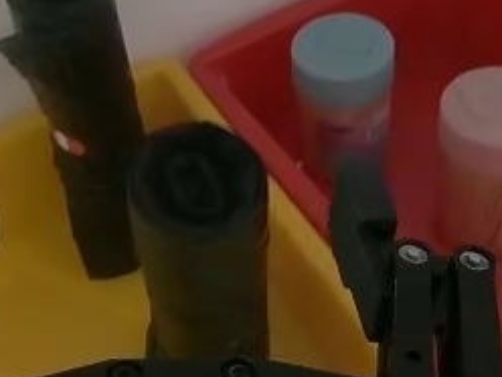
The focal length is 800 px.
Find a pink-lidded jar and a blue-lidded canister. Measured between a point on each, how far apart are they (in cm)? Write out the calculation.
Pink-lidded jar: pixel (498, 112), depth ~ 34.1 cm
Blue-lidded canister: pixel (343, 51), depth ~ 38.8 cm
Gap in the image plane ~ 6.3 cm
Depth gap = 38.8 - 34.1 = 4.7 cm
Straight-line distance = sqrt(gap in the image plane**2 + depth gap**2) = sqrt(6.3**2 + 4.7**2) = 7.9 cm
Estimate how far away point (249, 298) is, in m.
0.264
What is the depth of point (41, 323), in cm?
41.2
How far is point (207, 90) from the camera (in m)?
0.411
